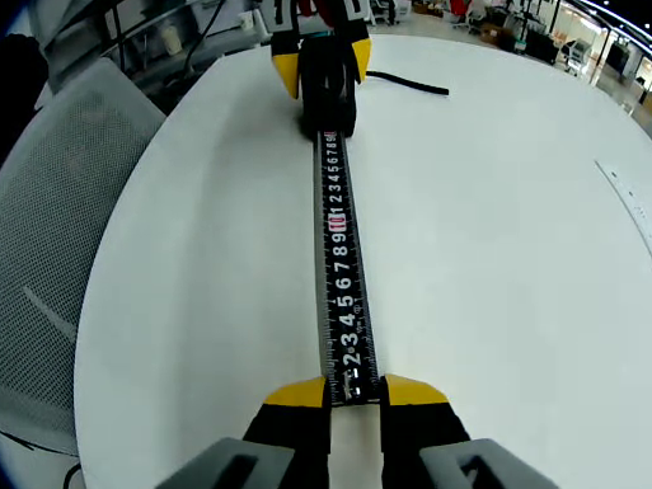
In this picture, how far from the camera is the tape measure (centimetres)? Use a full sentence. Along the camera's viewing axis, the tape measure is 12 centimetres out.
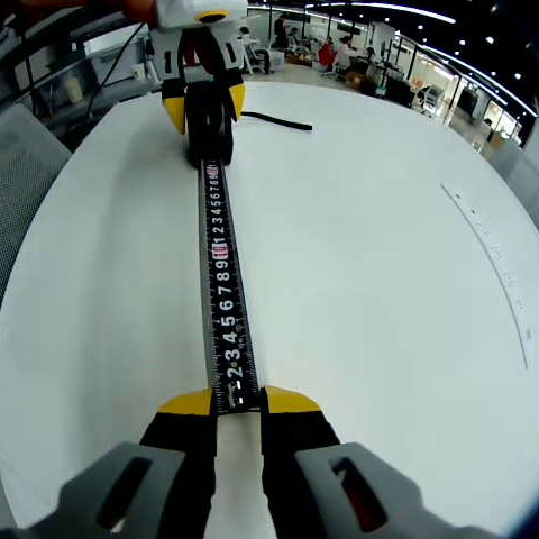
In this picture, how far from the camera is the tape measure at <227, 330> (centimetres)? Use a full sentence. Along the camera's viewing axis, the tape measure at <227, 330> is 13 centimetres out.
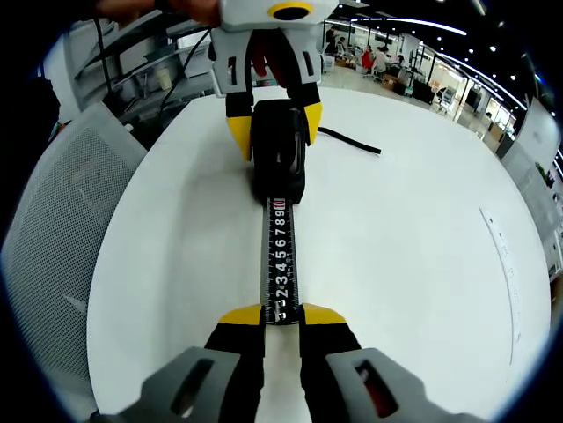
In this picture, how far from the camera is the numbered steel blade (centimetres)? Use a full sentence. Along the camera's viewing axis, the numbered steel blade is 12 centimetres out.
